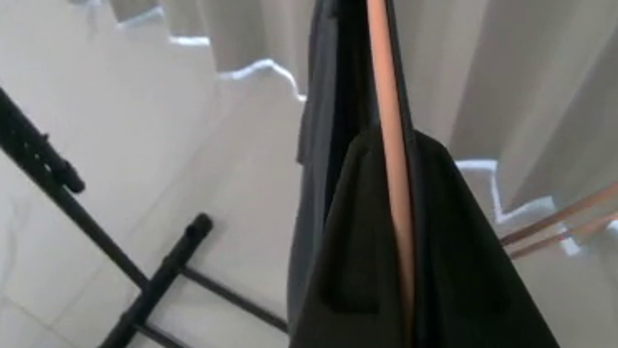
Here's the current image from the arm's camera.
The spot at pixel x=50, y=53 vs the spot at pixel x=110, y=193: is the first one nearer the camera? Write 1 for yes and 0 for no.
0
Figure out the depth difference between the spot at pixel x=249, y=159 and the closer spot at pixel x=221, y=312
0.6 ft
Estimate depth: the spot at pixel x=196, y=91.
4.8 ft
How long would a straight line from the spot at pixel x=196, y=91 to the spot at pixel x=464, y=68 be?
2.4 ft
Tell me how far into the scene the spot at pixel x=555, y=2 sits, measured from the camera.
2.7 ft
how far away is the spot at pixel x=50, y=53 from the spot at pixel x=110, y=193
1.6 ft
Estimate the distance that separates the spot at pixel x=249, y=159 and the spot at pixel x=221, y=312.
1.2 ft
